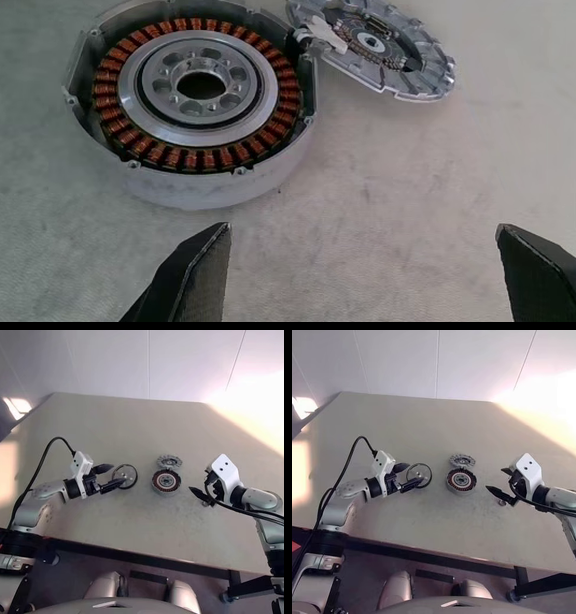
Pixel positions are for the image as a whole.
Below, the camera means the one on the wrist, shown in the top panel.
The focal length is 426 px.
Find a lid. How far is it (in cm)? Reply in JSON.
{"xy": [372, 39], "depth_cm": 21.0}
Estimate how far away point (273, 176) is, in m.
0.159
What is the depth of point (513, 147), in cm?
20.4
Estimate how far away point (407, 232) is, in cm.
17.0
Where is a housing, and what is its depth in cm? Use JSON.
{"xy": [196, 94], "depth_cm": 16.5}
